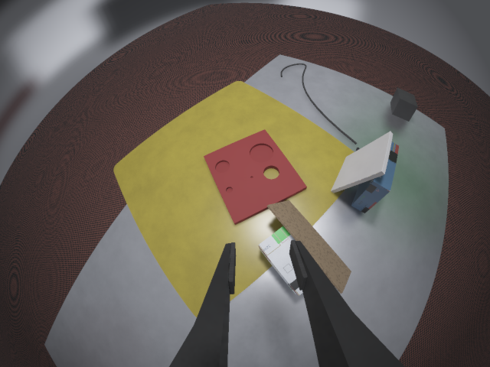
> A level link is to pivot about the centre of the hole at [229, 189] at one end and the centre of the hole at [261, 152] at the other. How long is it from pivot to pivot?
102mm
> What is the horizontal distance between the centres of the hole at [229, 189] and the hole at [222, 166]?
55mm
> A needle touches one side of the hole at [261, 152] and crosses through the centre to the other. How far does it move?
49mm
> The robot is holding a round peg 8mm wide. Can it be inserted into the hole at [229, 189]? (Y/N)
Y
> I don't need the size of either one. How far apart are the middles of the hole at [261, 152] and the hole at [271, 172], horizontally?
51mm
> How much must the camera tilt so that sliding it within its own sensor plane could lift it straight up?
61 degrees
